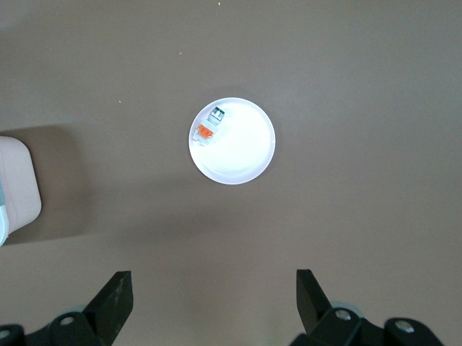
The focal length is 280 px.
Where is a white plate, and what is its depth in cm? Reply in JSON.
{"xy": [240, 151], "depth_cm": 61.0}
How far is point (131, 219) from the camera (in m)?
0.638
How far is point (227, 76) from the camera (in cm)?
59.4
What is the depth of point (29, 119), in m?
0.613
